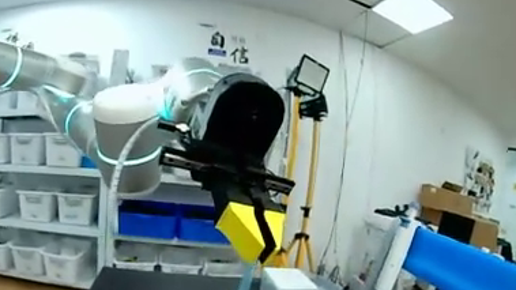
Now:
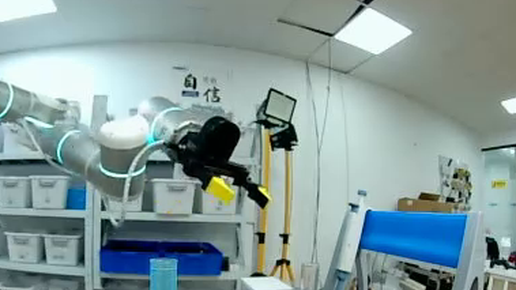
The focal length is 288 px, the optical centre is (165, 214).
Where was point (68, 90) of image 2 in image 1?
[86, 45]
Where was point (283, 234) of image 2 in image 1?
[305, 207]
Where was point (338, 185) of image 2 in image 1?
[363, 163]
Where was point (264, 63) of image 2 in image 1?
[297, 28]
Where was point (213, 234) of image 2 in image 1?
hidden
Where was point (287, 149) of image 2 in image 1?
[316, 119]
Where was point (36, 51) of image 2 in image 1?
[54, 4]
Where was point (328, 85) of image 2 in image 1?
[362, 58]
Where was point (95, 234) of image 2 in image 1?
[110, 196]
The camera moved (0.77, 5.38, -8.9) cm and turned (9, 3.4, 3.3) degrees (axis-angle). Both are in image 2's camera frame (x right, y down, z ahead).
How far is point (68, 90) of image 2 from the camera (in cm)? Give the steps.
Same point in image 1: (86, 45)
Lens distortion: too large to triangulate
Estimated depth ~ 245.3 cm
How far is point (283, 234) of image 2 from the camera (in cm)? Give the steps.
Same point in image 1: (305, 207)
Lens distortion: too large to triangulate
Estimated depth ~ 208.7 cm
